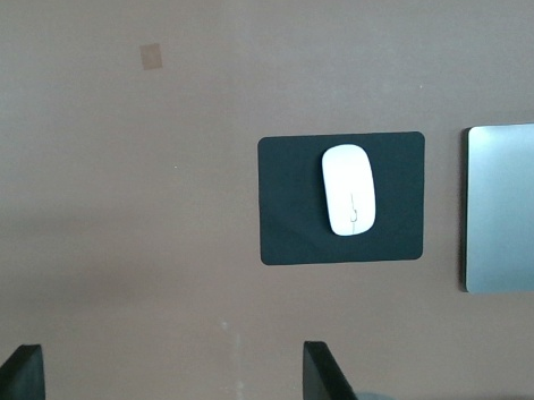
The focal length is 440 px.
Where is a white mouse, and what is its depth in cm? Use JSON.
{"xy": [347, 166], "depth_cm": 53.0}
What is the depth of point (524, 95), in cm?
53.8
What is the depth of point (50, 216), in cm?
55.4
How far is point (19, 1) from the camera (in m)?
0.524
